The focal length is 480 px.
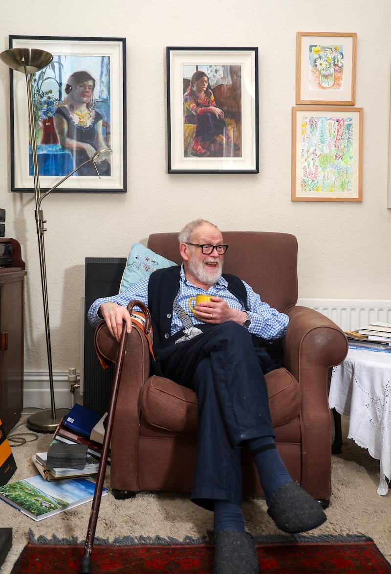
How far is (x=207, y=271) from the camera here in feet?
7.09

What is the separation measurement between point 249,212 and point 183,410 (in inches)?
57.9

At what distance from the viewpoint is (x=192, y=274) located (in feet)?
7.22

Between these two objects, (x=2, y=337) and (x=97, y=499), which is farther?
(x=2, y=337)

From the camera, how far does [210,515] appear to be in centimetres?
164

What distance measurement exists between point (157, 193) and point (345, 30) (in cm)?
143

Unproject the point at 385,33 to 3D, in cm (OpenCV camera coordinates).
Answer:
(109, -146, 276)

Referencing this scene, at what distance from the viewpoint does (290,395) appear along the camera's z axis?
169cm

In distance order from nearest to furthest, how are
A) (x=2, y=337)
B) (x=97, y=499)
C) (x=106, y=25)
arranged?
(x=97, y=499)
(x=2, y=337)
(x=106, y=25)

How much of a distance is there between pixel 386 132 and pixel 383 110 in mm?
130

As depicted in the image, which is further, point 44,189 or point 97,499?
point 44,189

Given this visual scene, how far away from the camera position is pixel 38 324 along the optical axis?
111 inches

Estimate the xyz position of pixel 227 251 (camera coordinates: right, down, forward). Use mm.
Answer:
(160, -178, 2395)

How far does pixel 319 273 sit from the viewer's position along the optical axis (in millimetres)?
2848

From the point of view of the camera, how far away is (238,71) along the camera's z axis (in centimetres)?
274

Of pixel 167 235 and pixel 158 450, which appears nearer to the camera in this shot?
pixel 158 450

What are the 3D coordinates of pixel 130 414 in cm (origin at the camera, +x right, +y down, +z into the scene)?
(-24, 46, 174)

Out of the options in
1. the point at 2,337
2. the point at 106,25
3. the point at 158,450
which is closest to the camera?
the point at 158,450

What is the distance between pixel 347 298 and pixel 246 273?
0.81 m

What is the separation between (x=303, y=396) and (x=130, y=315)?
2.33 ft

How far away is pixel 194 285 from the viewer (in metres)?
2.19

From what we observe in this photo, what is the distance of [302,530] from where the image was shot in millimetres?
1316

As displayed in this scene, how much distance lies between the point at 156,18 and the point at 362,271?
1.88m
